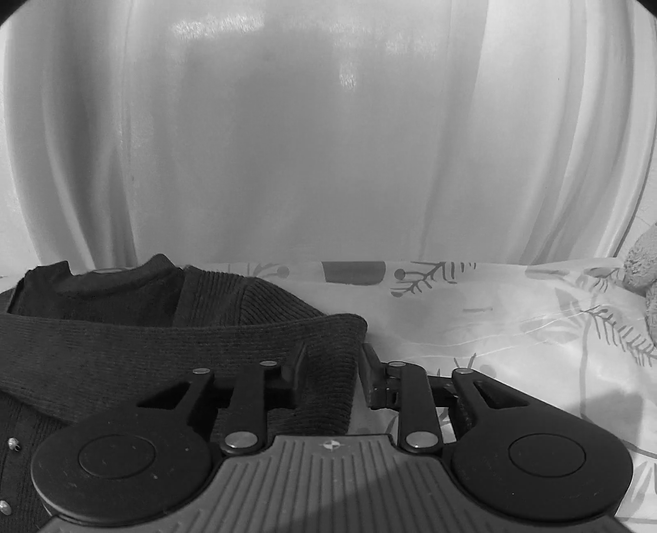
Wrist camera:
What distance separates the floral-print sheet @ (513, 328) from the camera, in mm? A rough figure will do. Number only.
211

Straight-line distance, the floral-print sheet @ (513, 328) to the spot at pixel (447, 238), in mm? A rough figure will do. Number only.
177

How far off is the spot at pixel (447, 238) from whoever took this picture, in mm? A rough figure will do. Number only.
363

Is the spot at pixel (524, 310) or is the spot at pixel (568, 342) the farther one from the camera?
spot at pixel (524, 310)

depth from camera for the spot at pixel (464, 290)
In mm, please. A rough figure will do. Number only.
248

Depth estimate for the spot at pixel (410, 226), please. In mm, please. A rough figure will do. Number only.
346

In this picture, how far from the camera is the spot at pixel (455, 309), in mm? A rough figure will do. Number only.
231

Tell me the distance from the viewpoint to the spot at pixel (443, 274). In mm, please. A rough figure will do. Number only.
268

